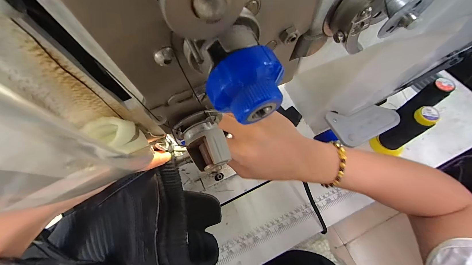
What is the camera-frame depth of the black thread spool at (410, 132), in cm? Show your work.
Opposite edges: (374, 151), (437, 110)
True size across the line of sight ≈ 13.8 cm
Size in the image = √((437 - 374)² + (151 - 110)²) = 75 px
Focal length ≈ 210 px
Depth = focal length × true size / size in the image = 210 × 13.8 / 75 = 38.6 cm
